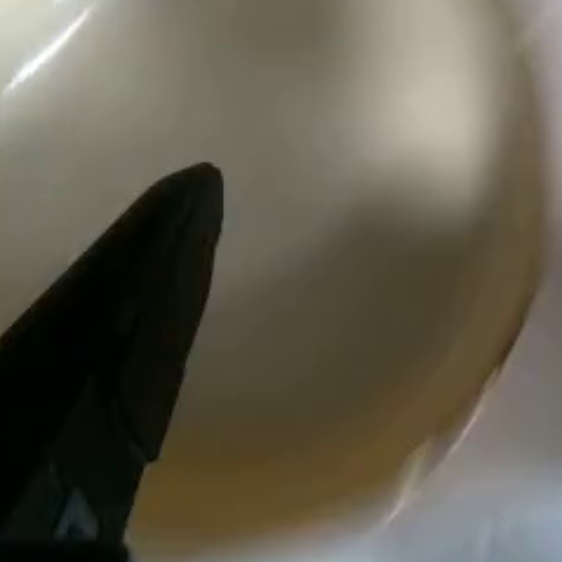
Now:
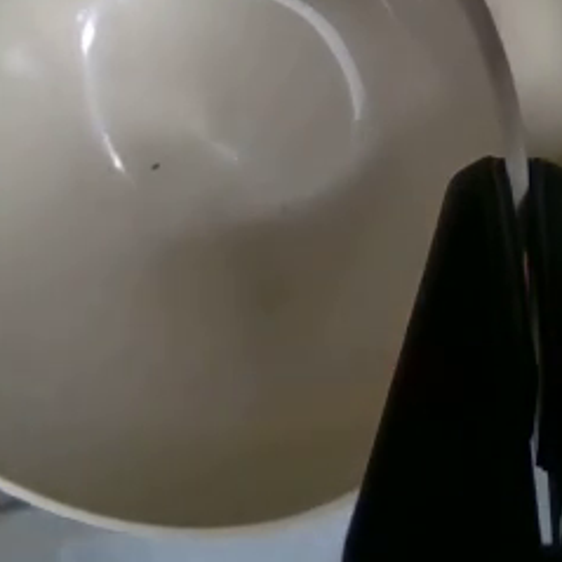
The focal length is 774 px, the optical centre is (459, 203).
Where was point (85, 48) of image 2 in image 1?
out of view
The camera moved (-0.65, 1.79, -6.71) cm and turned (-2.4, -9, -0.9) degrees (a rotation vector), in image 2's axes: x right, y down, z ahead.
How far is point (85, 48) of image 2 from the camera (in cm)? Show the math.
In image 1: out of view, so can't triangulate
Depth ≈ 18.3 cm
